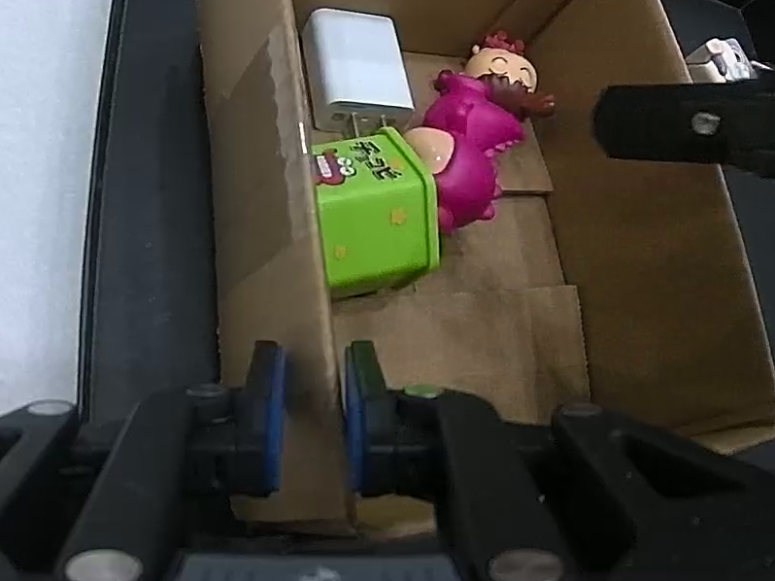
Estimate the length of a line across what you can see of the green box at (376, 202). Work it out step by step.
Actual size ≈ 4.9 cm
Opposite edges: (368, 135), (386, 287)
Size in the image = √((386 - 368)² + (287 - 135)²) = 153 px
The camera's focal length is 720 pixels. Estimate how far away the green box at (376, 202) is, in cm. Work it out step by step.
Distance from the camera = focal length × actual size / size in the image = 720 × 4.9 / 153 = 23.1 cm
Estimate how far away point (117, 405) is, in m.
0.227
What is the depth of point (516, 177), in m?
0.301
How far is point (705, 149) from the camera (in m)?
0.136
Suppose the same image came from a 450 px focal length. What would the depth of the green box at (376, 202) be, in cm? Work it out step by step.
Distance from the camera = focal length × actual size / size in the image = 450 × 4.9 / 153 = 14.4 cm
